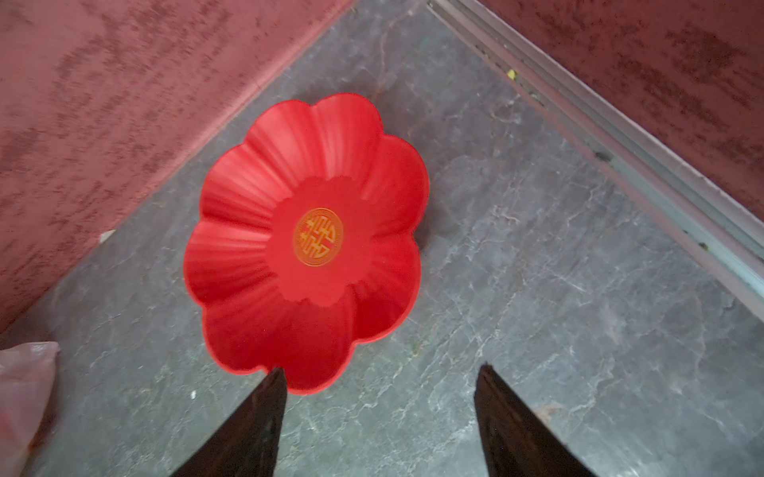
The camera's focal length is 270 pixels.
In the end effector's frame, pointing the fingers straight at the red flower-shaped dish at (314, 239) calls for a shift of 6 centimeters left and 5 centimeters down.
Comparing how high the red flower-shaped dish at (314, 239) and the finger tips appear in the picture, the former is higher.
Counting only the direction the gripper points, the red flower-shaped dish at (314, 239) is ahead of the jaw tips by 19 centimeters.
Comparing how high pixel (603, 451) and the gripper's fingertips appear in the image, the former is lower.
